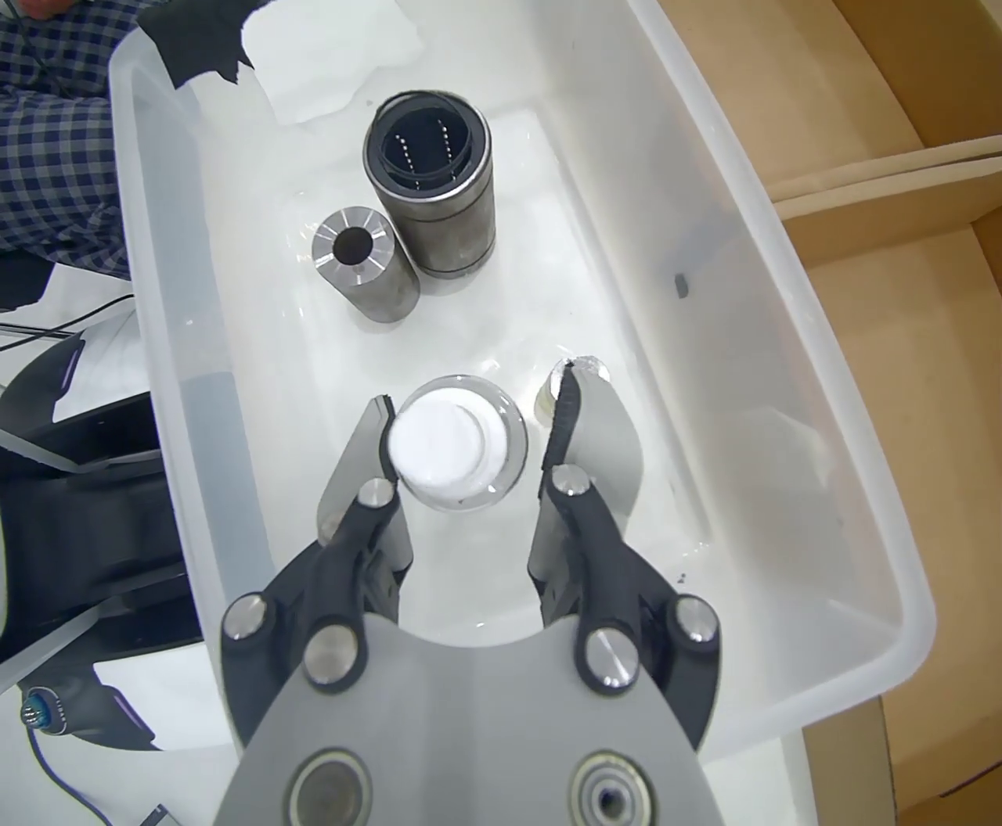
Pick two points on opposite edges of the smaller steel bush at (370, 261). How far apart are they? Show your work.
Actual size ≈ 3.6 cm
Opposite edges: (341, 294), (395, 235)
Size in the image = √((395 − 341)² + (294 − 235)²) = 80 px
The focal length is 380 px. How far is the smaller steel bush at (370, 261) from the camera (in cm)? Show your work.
Distance from the camera = focal length × actual size / size in the image = 380 × 3.6 / 80 = 17.1 cm
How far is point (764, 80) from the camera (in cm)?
21.2
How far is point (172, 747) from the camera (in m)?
0.420
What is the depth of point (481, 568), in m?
0.194
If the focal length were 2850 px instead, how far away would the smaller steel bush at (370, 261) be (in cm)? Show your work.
Distance from the camera = focal length × actual size / size in the image = 2850 × 3.6 / 80 = 128.2 cm
